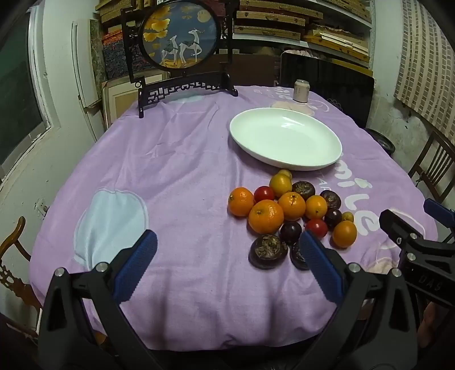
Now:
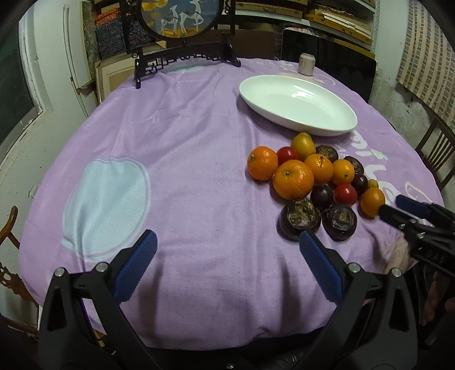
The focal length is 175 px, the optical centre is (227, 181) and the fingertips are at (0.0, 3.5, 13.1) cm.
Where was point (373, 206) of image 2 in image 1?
[343, 238]
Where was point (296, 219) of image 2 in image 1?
[262, 251]
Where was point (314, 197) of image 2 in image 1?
[282, 232]
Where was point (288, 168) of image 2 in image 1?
[260, 208]
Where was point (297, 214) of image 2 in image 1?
[263, 247]
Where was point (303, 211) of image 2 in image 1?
[268, 245]
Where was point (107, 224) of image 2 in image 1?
[112, 247]
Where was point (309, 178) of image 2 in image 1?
[277, 217]
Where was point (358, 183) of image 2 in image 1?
[330, 217]
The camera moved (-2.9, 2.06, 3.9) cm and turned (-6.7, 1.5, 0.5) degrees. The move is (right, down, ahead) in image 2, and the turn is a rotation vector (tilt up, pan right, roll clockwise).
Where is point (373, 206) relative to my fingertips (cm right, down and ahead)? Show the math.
In image 1: (343, 238)
Lens distortion: too large to triangulate
Depth ≈ 15.2 cm
Right of the camera ≈ 17.3 cm
Down from the camera ≈ 3.0 cm
From the fingertips = (right, down, depth) - fingertips = (17.3, 3.0, 15.2) - (0.0, 3.5, 13.1) = (17.3, -0.5, 2.1) cm
Between the fingers? no
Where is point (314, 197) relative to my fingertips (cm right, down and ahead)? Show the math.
In image 1: (282, 232)
Lens distortion: too large to triangulate
Depth ≈ 16.6 cm
Right of the camera ≈ 9.0 cm
Down from the camera ≈ 1.7 cm
From the fingertips = (right, down, depth) - fingertips = (9.0, 1.7, 16.6) - (0.0, 3.5, 13.1) = (9.0, -1.8, 3.5) cm
Between the fingers? no
